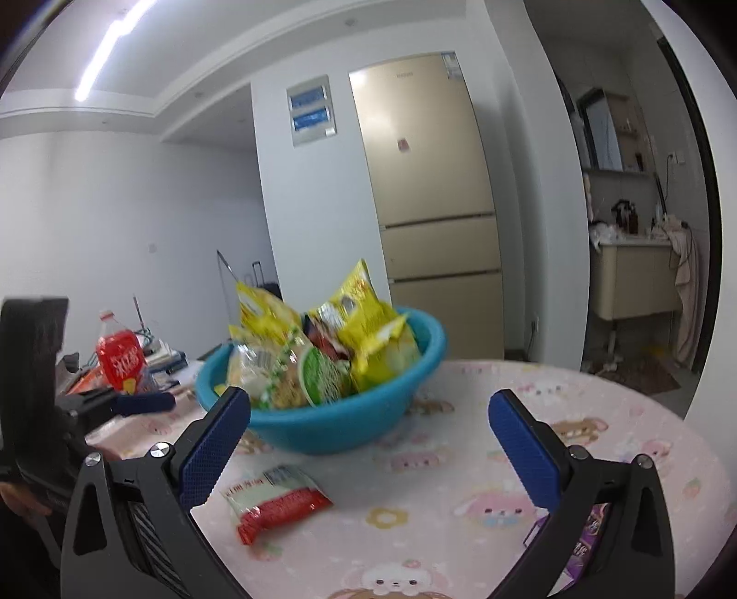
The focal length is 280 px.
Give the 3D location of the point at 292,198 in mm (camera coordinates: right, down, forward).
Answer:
(-527, -768, 1850)

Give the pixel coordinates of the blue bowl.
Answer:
[323, 429]

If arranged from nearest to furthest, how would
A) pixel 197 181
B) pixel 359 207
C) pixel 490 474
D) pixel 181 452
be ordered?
1. pixel 181 452
2. pixel 490 474
3. pixel 359 207
4. pixel 197 181

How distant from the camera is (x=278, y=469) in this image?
261 mm

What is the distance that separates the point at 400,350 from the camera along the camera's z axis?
1.084ft

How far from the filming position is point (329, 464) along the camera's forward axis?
0.946 ft

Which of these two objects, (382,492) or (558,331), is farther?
(558,331)

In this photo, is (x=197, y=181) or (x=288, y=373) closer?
(x=288, y=373)

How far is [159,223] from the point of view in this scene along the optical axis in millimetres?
2153

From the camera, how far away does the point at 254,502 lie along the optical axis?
211mm

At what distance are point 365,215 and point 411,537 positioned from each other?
177.1 cm

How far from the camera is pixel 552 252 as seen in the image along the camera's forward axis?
111.5 centimetres

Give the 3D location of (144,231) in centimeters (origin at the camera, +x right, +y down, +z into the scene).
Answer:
(-210.1, -71.5, 199.3)

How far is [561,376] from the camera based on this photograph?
1.161 feet

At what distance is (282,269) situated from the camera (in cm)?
204.2

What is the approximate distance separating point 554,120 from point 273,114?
1.846m

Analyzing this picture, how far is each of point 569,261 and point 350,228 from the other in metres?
1.334

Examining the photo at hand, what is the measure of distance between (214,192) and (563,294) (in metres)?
3.499
